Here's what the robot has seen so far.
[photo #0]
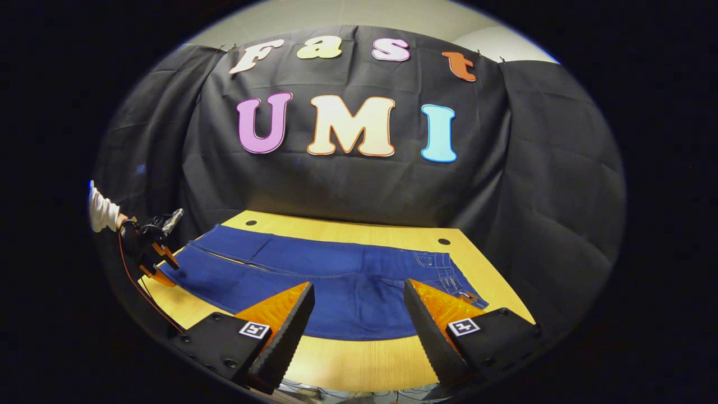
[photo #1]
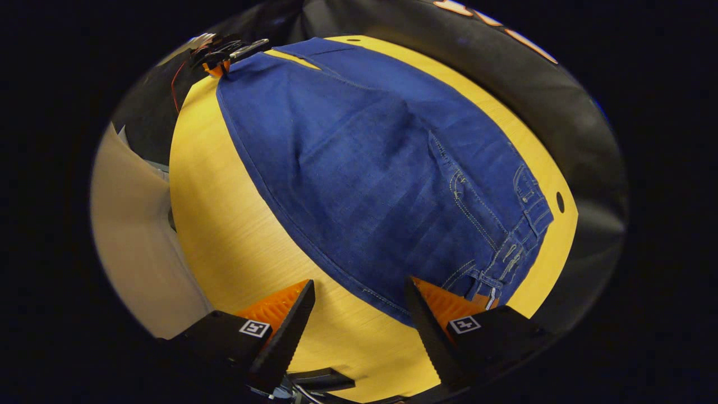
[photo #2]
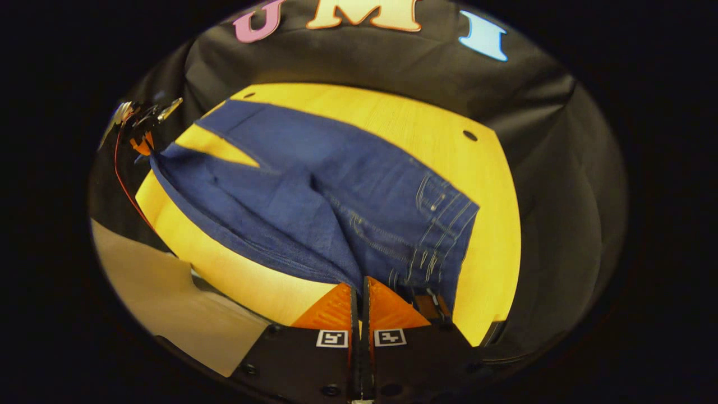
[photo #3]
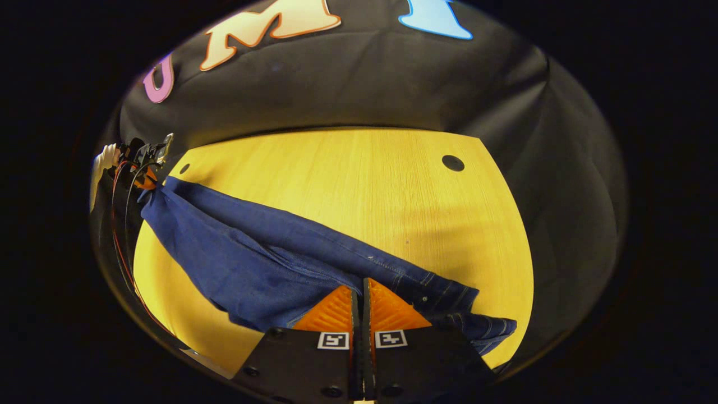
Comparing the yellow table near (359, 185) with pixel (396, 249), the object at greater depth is the yellow table near (359, 185).
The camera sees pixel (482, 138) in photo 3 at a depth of 48 centimetres.
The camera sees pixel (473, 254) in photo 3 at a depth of 25 centimetres.
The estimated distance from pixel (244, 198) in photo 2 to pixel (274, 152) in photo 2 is 13 centimetres.
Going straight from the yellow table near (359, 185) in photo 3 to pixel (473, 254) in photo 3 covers 25 centimetres.
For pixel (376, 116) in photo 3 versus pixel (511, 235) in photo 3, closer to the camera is pixel (511, 235) in photo 3.
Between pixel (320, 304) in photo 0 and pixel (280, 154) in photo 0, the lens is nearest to pixel (320, 304) in photo 0.
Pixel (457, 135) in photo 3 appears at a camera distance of 46 centimetres.
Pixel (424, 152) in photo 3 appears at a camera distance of 40 centimetres.
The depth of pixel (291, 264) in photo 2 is 21 centimetres.
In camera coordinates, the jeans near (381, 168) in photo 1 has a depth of 18 centimetres.
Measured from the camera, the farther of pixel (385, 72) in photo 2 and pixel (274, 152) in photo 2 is pixel (385, 72) in photo 2.
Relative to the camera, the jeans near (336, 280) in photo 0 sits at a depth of 42 centimetres.
